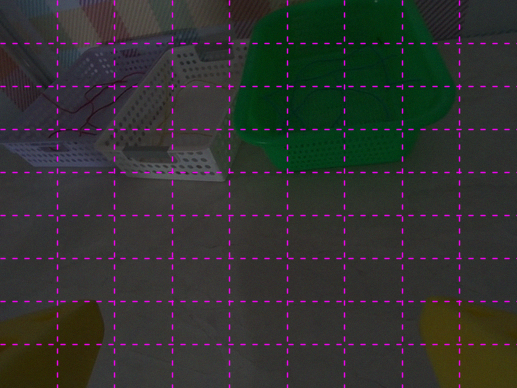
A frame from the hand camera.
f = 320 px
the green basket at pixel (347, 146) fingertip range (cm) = 33.3
